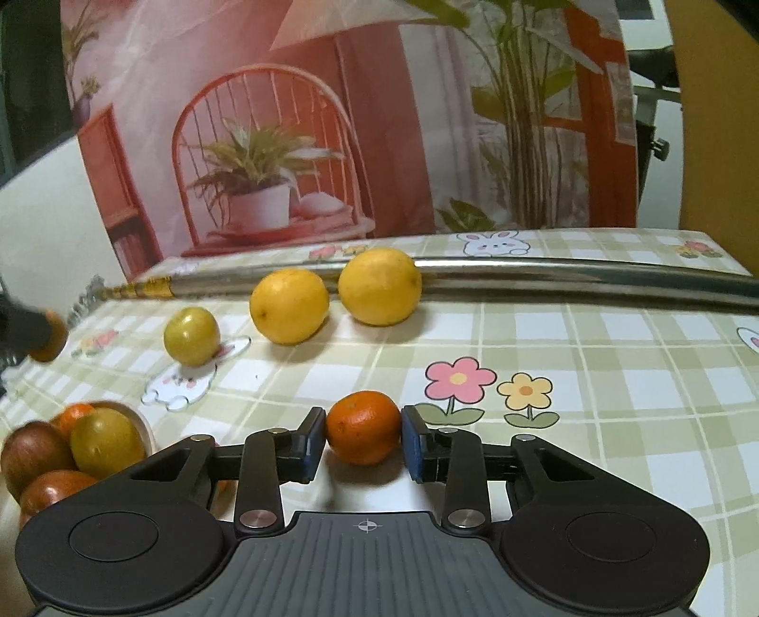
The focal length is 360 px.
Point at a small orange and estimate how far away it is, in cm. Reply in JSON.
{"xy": [362, 425], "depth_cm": 14.0}
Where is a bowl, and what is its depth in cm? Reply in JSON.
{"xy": [142, 428], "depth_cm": 17.3}
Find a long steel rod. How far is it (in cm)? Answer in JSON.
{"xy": [570, 276], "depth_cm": 23.0}
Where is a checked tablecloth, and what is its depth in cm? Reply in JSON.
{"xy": [592, 380], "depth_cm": 17.3}
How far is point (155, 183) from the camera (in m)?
0.670
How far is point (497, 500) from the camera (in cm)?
12.3
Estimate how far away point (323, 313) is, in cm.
25.8
